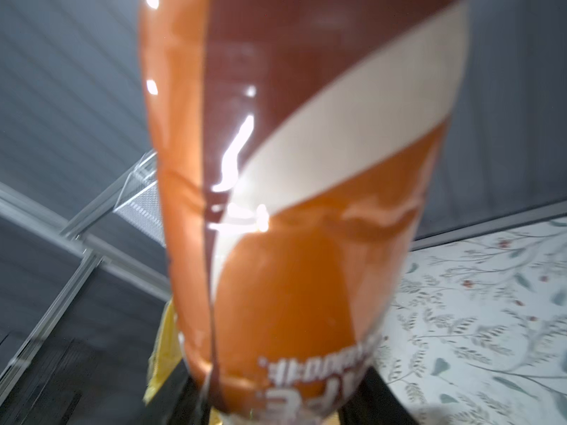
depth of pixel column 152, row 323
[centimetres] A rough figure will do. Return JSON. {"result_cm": 79}
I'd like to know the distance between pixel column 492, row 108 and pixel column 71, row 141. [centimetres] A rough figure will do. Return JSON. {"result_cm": 71}
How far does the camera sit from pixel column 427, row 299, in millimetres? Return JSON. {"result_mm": 459}
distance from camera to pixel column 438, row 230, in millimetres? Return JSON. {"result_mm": 532}
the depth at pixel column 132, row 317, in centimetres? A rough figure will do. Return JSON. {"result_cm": 75}
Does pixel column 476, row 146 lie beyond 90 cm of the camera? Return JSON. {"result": false}
